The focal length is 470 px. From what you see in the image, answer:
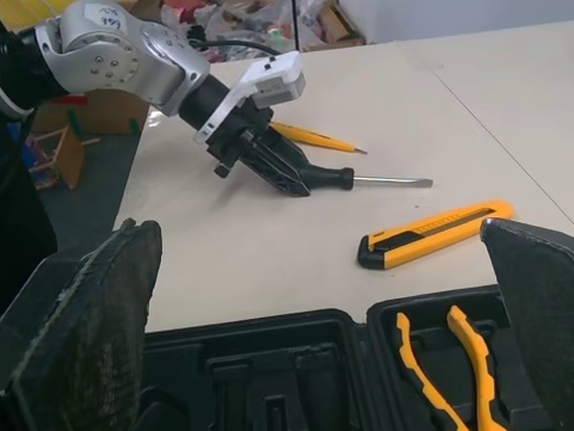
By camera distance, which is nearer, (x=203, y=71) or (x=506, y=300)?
(x=506, y=300)

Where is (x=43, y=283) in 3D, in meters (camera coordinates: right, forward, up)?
(-0.034, 0.067, -0.010)

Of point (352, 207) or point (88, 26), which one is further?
point (352, 207)

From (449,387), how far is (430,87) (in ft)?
1.44

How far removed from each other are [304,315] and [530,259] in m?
0.22

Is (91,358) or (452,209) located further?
(452,209)

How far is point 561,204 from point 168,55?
0.35 meters

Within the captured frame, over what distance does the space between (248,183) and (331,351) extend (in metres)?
0.21

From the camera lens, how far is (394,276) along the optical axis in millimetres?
352

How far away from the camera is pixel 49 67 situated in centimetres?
35.9

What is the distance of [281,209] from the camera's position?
0.42 meters

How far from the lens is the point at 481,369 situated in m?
0.26

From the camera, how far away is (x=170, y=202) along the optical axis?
445 millimetres

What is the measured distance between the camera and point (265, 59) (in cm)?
40.8

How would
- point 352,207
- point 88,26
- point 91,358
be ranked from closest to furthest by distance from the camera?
point 91,358
point 88,26
point 352,207

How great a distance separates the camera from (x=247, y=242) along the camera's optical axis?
39.3 cm

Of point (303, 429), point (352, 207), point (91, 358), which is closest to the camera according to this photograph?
point (91, 358)

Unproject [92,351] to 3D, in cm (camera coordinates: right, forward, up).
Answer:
(-2.6, 6.5, -1.8)

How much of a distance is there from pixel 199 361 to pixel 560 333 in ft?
0.81

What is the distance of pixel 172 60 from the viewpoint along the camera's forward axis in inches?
15.10

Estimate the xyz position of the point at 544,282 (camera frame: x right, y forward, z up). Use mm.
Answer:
(43, 78, -11)

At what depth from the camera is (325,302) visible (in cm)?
33.8

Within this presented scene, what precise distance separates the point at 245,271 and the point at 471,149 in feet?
0.88
